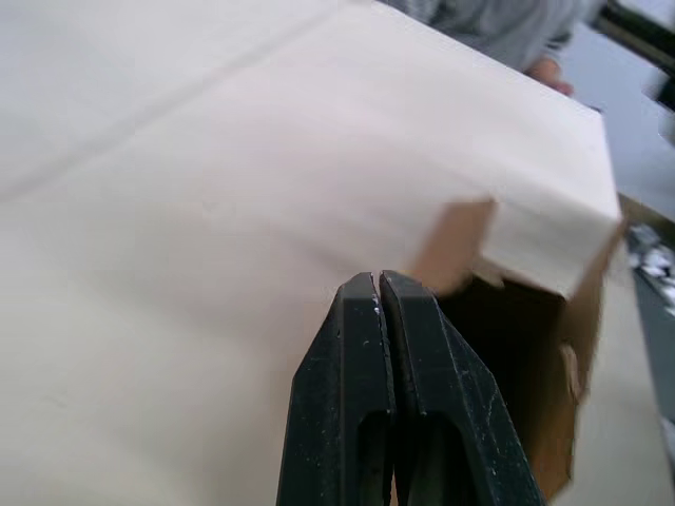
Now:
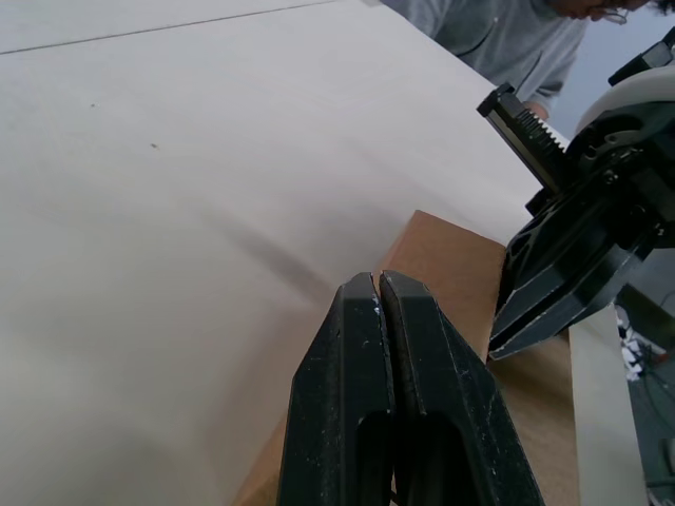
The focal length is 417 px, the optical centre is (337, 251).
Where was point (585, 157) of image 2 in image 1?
moved
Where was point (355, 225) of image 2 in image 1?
[381, 238]
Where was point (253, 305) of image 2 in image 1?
[311, 326]
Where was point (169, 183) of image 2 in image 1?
[225, 235]
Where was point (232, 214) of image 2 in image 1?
[279, 251]
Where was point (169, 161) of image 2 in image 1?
[220, 215]
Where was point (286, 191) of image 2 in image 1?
[318, 220]
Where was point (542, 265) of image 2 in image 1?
moved
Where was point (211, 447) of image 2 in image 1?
hidden
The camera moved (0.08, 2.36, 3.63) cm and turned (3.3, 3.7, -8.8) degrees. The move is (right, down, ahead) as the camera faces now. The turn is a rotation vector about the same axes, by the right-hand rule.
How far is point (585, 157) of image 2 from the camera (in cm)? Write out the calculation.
Match in image 1: it moved, so can't triangulate
Estimated depth ≈ 15.1 cm
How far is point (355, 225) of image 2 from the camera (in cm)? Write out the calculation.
Match in image 1: (381, 238)
Lens distortion: small
With the camera's turn undone = (381, 238) rotated by (-3.3, -3.7, 8.8) degrees = (354, 267)
Parallax in y = 267 - 225 = 42 px
Pixels from centre = 267 - 251 = 16 px
Depth = (focal length * move down - pixels from centre * move ahead) / parallax = (417 * 2.36 - 16 * 3.63) / 42 = (984.12 - 58.08) / 42 = 926.04 / 42 = 22.0 cm
